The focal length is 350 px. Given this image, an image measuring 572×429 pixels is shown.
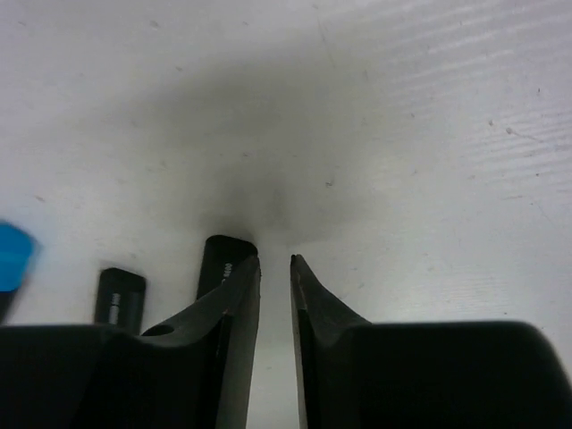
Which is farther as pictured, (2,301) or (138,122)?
(2,301)

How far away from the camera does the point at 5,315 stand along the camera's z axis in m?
0.203

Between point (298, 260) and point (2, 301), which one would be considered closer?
point (298, 260)

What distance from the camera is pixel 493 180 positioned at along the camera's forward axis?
0.434 feet

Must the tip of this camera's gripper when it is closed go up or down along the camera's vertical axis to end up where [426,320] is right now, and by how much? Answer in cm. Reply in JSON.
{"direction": "down", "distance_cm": 3.3}

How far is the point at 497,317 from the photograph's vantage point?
17.0cm

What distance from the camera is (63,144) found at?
0.475 ft

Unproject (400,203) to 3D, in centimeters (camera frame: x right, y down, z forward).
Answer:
(4.5, -0.6, 14.2)

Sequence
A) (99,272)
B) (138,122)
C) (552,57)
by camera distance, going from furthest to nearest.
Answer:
(99,272), (138,122), (552,57)

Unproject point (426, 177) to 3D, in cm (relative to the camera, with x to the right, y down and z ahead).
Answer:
(5.3, -1.5, 13.5)

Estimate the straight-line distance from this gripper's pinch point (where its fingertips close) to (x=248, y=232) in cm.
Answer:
2.0

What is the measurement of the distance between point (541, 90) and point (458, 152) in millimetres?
30

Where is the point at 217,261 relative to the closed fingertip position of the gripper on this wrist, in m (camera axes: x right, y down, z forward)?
(-0.026, 0.001, 0.010)

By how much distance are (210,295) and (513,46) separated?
0.119 metres

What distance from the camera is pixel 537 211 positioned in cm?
13.7

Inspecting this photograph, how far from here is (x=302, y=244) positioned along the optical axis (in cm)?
15.9

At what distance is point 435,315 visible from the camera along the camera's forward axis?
0.569 feet

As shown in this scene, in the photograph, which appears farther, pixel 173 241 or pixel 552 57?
pixel 173 241

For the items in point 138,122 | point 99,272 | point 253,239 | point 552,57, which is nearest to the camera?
point 552,57

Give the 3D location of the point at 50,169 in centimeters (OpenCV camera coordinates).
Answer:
(-10.3, -2.1, 15.2)

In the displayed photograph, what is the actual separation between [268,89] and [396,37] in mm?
45

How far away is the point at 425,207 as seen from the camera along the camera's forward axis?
0.142 meters

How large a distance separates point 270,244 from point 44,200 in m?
0.107

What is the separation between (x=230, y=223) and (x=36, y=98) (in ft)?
0.294

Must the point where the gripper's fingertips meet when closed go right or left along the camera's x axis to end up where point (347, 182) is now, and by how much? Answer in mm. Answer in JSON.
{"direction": "right", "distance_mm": 29}

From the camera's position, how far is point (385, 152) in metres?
0.131

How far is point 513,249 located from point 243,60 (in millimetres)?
132
